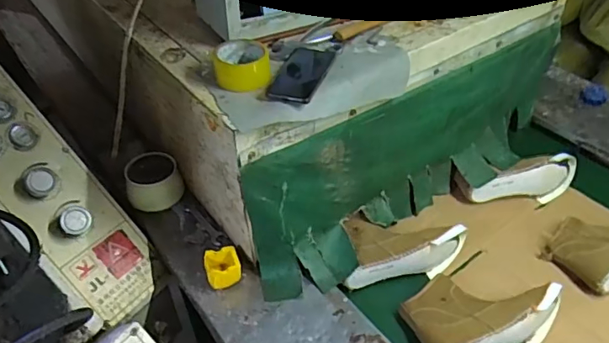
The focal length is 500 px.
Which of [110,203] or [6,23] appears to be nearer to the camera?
[110,203]

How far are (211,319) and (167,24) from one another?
58.9 centimetres

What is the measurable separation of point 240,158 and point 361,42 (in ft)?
1.121

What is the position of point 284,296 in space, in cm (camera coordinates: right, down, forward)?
(-3.7, 23.3, 93.8)

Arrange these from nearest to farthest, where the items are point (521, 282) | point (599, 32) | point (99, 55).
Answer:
1. point (521, 282)
2. point (99, 55)
3. point (599, 32)

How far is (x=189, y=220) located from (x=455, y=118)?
62.9 cm

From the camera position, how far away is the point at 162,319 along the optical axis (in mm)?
1064

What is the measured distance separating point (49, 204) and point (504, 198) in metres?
0.980

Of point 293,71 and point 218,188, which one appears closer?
point 218,188

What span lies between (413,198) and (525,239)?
25.4 centimetres

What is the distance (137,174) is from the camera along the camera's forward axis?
1091mm

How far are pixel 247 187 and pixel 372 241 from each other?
31.2cm

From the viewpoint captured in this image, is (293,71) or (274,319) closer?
(274,319)

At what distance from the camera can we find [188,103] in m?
0.867

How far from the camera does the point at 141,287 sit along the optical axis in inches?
40.57

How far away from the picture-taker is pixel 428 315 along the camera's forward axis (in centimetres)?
89.3

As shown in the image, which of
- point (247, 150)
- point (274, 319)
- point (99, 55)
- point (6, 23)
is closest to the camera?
point (247, 150)

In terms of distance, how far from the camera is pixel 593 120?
4.347ft

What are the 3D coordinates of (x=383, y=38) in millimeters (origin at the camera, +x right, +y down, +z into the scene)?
(152, -254, 959)

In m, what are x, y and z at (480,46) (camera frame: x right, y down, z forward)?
(0.363, -0.257, 1.035)

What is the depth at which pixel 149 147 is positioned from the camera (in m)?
1.270

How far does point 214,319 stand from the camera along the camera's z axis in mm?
906

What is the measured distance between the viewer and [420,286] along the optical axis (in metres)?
1.010
